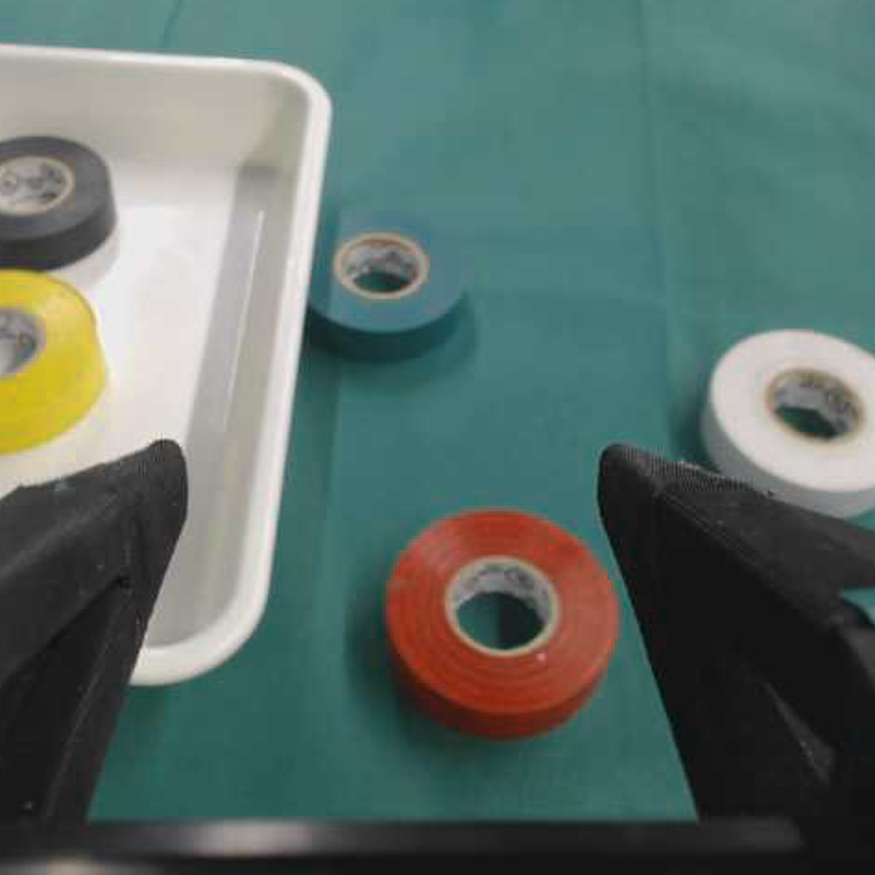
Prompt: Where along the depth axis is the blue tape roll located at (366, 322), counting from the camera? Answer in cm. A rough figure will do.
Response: 45 cm.

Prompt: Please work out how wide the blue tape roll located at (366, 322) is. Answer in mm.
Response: 58 mm.

